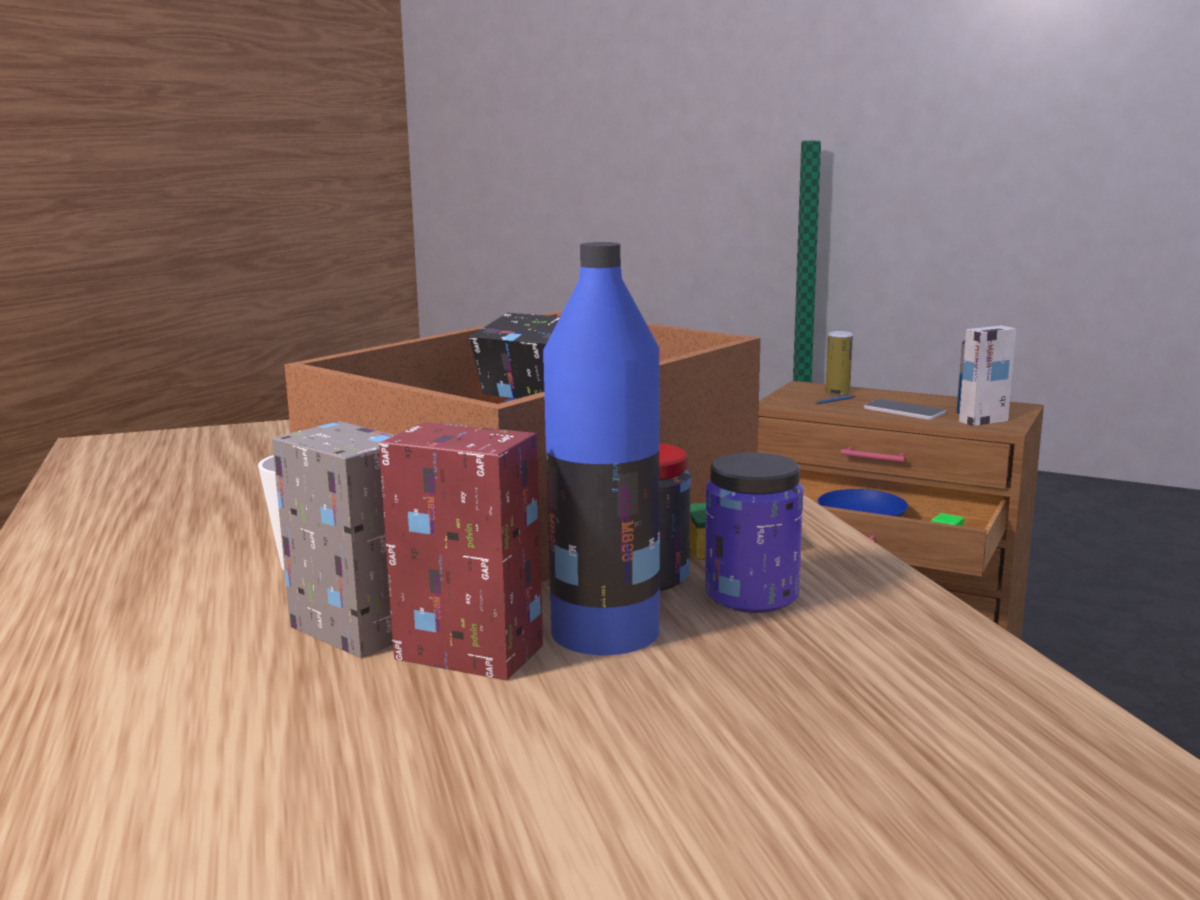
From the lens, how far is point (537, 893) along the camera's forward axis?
24.10 inches

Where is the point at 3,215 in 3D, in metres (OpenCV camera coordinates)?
(-1.611, -0.633, 3.078)

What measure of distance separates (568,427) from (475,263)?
12.575 feet

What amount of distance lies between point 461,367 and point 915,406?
1317 millimetres

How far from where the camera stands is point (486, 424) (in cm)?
95.8

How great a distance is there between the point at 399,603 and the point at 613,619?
0.163 m

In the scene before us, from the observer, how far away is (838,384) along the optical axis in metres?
2.464

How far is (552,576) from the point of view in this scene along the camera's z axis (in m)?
0.895

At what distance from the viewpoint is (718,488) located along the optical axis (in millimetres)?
944

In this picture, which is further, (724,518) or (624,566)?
(724,518)

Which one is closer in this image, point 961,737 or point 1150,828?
point 1150,828

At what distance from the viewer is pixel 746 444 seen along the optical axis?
4.105ft

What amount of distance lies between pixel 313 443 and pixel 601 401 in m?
0.229

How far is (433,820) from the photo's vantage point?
67.7cm

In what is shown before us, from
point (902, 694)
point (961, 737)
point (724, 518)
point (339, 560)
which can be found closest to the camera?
point (961, 737)

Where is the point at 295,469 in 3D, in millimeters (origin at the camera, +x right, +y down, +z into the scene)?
(-236, 15, 883)

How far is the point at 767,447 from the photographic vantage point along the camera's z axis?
2.380 meters
